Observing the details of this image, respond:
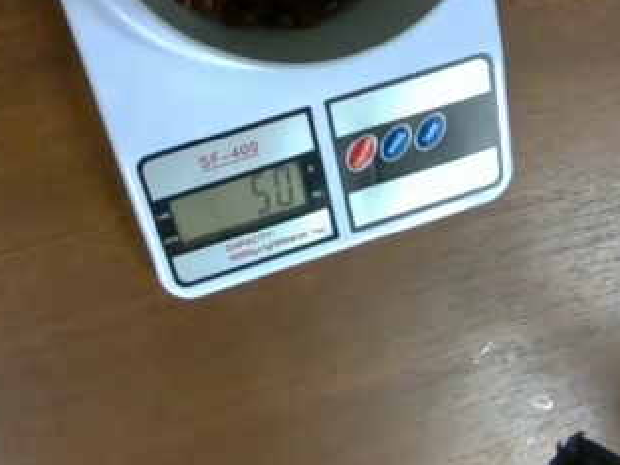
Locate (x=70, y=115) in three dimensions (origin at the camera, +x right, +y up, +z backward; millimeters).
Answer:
(-93, 45, -242)

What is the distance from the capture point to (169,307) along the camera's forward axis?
10.67 inches

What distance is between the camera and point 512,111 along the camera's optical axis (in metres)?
0.286

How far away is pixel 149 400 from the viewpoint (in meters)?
0.279

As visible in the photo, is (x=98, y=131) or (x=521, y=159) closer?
(x=98, y=131)

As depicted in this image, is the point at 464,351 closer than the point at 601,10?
No

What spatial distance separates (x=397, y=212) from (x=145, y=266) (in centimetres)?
10.6

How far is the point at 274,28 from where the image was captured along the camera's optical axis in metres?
0.208

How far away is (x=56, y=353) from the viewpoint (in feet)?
0.866

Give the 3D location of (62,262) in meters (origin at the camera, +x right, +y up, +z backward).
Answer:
(-0.101, -0.012, -0.255)

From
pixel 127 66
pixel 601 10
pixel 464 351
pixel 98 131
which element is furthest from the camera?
pixel 464 351

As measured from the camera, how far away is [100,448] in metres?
0.279

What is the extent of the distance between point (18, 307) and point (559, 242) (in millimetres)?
243

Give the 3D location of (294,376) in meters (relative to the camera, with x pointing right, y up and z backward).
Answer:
(-0.008, -0.066, -0.294)

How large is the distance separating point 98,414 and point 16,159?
116 millimetres

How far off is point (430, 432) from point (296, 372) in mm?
78

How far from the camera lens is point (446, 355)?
31.0 centimetres

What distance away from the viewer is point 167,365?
0.910 ft

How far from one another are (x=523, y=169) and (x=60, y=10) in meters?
0.205

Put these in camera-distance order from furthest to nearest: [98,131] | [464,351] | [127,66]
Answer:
[464,351], [98,131], [127,66]

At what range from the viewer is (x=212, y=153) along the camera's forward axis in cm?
23.8

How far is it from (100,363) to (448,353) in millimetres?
161

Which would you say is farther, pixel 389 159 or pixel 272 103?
pixel 389 159
